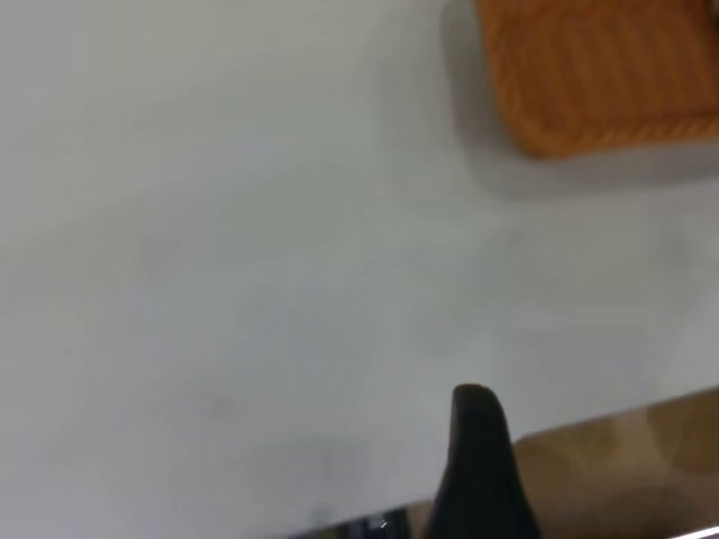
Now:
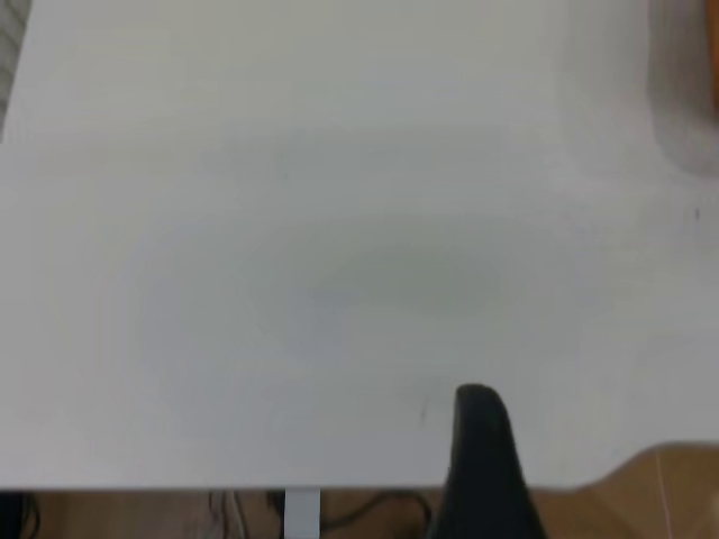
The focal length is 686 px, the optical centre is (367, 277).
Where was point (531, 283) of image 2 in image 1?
[387, 328]
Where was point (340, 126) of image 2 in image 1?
[187, 216]
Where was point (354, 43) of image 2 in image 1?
[182, 131]
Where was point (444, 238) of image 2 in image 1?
[304, 304]
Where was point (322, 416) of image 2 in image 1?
[231, 493]
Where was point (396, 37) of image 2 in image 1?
[220, 119]
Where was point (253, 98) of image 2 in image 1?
[96, 204]
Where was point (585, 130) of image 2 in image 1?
[406, 178]
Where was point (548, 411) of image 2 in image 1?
[421, 438]
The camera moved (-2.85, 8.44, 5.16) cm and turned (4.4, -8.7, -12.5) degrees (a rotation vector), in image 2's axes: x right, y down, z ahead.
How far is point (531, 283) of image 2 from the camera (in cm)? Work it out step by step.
Same point in image 1: (387, 328)
Lens distortion: small
With the camera's turn undone = (387, 328) rotated by (-4.4, 8.7, 12.5) degrees = (475, 397)
Parallax in y = 397 - 283 = 114 px
Pixels from centre = 397 - 277 = 120 px
Depth = (focal length × move down - pixels from centre × move ahead) / parallax = (686 × 8.44 - 120 × 5.16) / 114 = (5789.84 - 619.2) / 114 = 5170.64 / 114 = 45.4 cm
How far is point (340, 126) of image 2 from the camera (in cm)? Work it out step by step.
Same point in image 1: (187, 216)
Lens distortion: small
With the camera's turn undone = (187, 216) rotated by (-4.4, 8.7, 12.5) degrees = (306, 244)
Parallax in y = 244 - 126 = 118 px
Pixels from centre = 244 - 277 = -33 px
Depth = (focal length × move down - pixels from centre × move ahead) / parallax = (686 × 8.44 - (-33) × 5.16) / 118 = (5789.84 - (-170.28)) / 118 = 5960.12 / 118 = 50.5 cm
